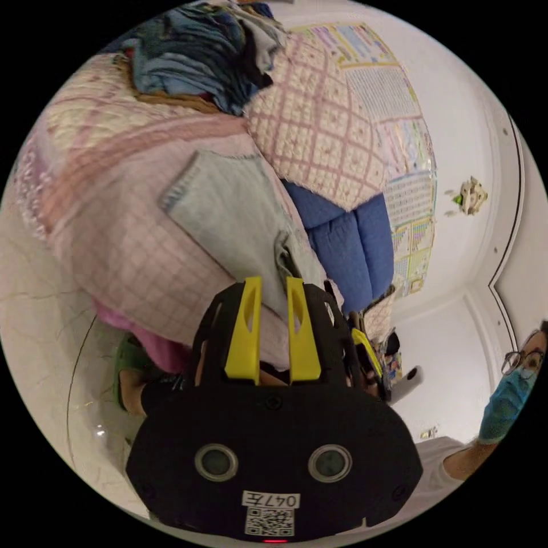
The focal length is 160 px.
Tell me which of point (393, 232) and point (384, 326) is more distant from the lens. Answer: point (384, 326)
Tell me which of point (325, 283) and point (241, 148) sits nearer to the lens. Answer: point (241, 148)
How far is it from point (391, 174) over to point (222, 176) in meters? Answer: about 2.00 m
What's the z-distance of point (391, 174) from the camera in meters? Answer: about 1.34 m
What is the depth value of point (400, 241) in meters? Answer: about 1.99 m
